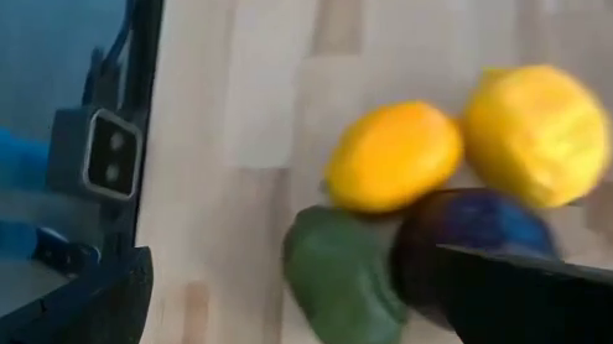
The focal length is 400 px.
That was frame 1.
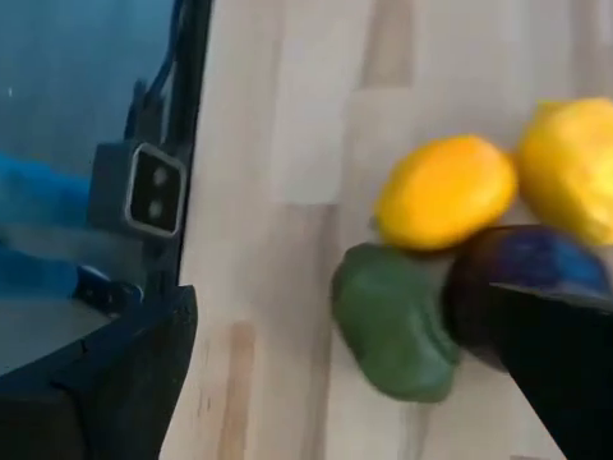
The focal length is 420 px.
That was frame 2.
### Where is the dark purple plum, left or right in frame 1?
Right

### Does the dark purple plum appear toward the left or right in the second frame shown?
Right

